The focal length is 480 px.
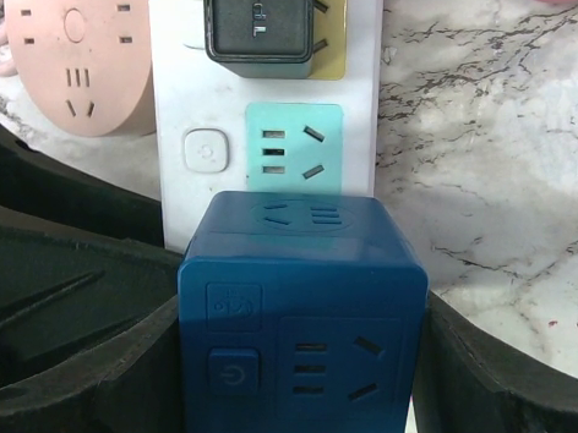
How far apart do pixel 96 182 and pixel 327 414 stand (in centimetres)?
13.8

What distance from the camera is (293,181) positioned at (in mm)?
172

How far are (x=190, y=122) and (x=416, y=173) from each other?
0.088 m

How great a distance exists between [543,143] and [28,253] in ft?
0.571

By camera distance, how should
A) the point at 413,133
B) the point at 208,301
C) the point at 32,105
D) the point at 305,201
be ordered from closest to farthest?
1. the point at 208,301
2. the point at 305,201
3. the point at 413,133
4. the point at 32,105

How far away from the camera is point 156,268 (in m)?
0.165

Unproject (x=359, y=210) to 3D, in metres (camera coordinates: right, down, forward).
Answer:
(0.022, -0.002, 0.151)

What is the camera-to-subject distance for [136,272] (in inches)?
6.45

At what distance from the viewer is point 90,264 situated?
6.30 inches

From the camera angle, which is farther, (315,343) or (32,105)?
(32,105)

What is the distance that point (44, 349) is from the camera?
164mm

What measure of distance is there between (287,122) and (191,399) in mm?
94

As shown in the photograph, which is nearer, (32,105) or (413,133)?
(413,133)

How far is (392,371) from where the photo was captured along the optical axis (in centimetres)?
11.5

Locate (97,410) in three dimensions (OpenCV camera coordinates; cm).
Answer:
(-3.1, 3.1, 7.8)

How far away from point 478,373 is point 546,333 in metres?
0.117

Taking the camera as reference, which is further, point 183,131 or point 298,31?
point 183,131

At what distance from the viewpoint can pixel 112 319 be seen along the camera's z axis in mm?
167

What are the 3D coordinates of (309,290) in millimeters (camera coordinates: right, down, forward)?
(5, 17, 110)

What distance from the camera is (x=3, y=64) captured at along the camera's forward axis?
30.8cm

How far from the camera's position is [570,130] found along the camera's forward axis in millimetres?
157

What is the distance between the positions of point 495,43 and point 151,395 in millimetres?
155

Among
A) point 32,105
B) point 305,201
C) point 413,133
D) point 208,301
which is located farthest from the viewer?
point 32,105
